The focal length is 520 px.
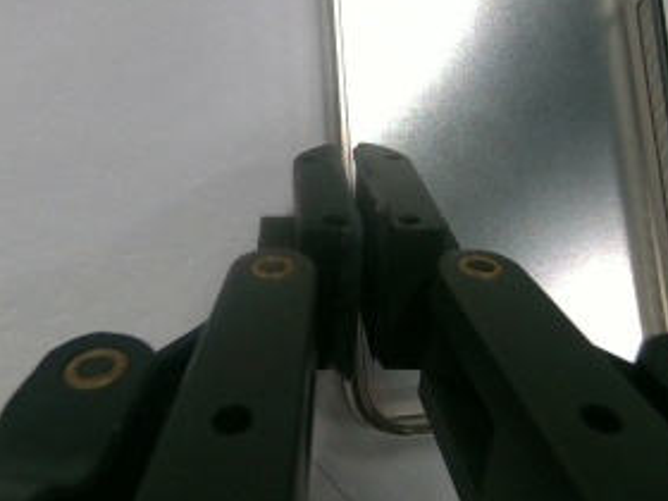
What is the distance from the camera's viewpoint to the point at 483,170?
11.9 centimetres

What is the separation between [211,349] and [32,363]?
0.185 feet

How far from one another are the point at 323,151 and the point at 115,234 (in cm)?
4.6

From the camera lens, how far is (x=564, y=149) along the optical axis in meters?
0.124

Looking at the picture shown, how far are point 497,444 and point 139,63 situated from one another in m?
0.098

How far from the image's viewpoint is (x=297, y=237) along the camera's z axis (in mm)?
86

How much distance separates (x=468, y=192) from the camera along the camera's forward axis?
0.386 feet

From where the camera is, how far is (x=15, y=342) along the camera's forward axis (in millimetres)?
96

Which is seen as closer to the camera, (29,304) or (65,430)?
(65,430)

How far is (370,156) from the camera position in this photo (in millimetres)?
100

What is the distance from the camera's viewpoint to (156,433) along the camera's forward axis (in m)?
0.061

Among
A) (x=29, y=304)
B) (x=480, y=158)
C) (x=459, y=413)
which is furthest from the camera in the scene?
(x=480, y=158)

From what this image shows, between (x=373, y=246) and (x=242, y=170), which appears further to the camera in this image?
(x=242, y=170)

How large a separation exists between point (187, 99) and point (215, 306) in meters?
0.058

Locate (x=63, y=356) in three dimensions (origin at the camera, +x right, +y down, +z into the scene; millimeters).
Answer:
(-33, 13, 62)

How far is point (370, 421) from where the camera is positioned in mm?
106

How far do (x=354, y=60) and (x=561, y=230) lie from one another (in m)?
0.061

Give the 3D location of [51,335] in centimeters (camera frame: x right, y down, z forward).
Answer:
(-5.4, 1.6, 9.7)

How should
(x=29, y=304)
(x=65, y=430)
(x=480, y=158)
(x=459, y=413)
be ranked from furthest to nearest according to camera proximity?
1. (x=480, y=158)
2. (x=29, y=304)
3. (x=459, y=413)
4. (x=65, y=430)

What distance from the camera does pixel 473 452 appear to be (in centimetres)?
6.9

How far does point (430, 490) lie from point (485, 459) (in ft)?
0.153

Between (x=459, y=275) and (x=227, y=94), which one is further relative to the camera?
(x=227, y=94)

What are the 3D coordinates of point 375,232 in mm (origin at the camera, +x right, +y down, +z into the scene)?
(7, -3, 85)
